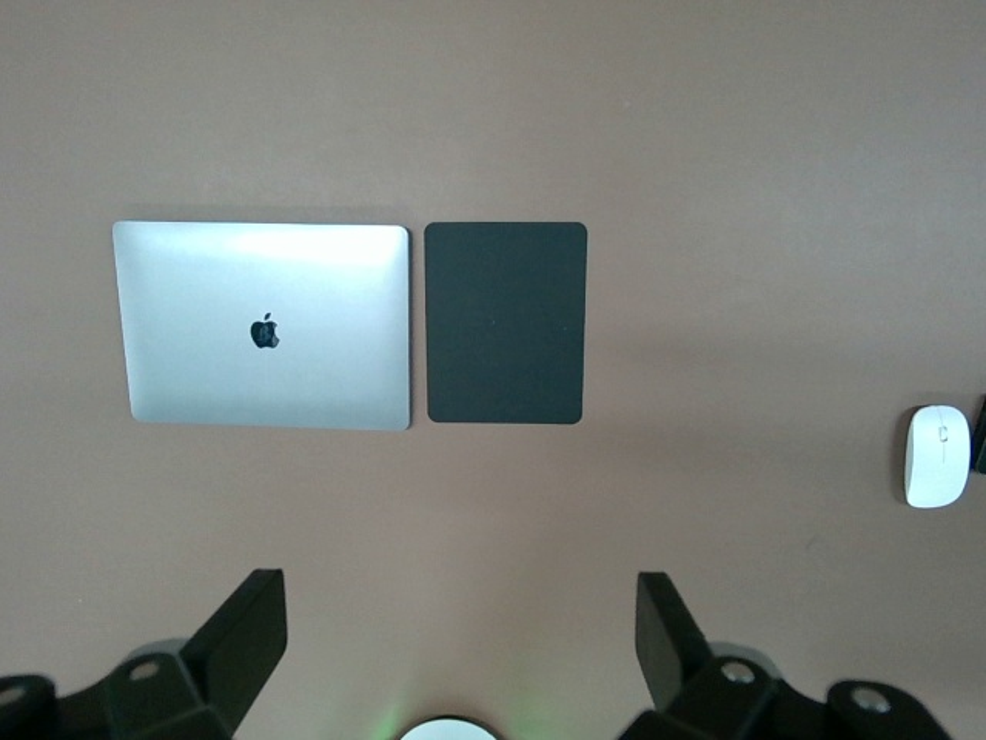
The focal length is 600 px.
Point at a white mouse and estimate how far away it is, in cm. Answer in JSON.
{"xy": [935, 463], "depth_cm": 60.9}
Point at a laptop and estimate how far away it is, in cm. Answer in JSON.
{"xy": [265, 324], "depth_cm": 61.6}
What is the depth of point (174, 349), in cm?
62.7
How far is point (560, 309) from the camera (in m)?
0.61
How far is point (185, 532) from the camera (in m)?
0.67
